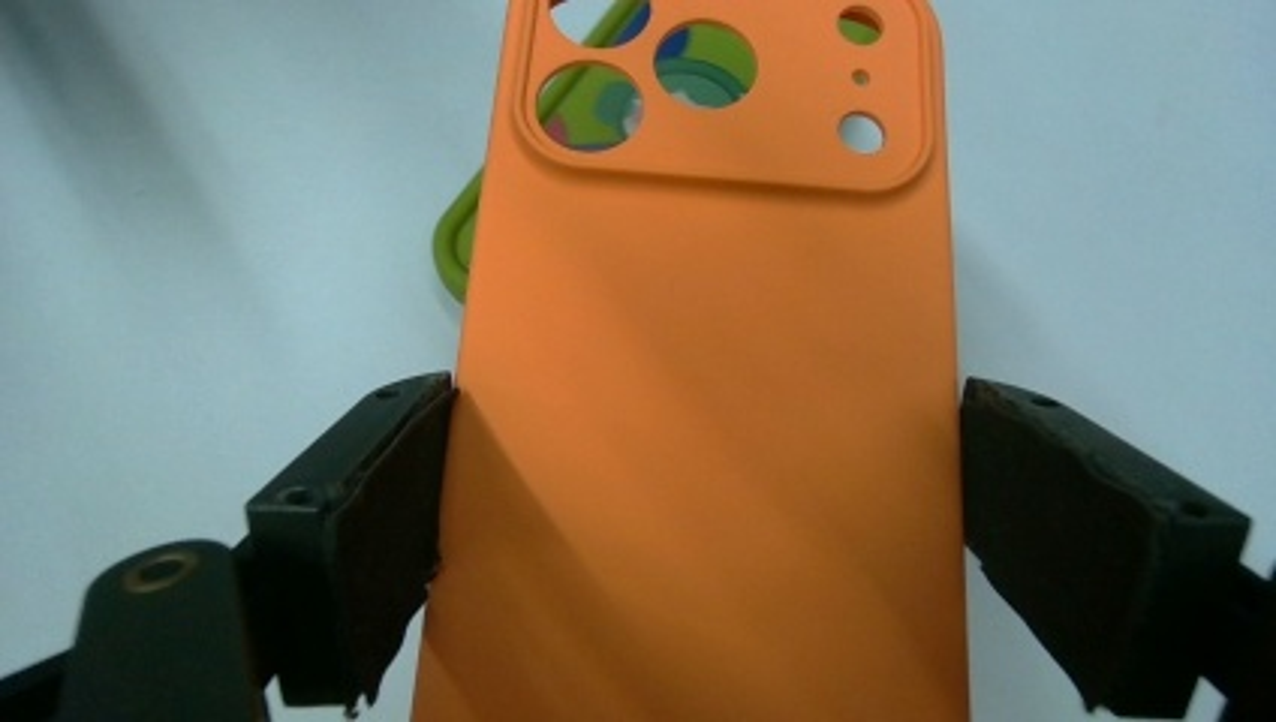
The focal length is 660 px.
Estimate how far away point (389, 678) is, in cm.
14.9
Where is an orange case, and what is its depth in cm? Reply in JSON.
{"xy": [702, 539], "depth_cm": 8.4}
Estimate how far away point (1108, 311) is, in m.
0.179
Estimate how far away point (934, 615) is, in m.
0.082
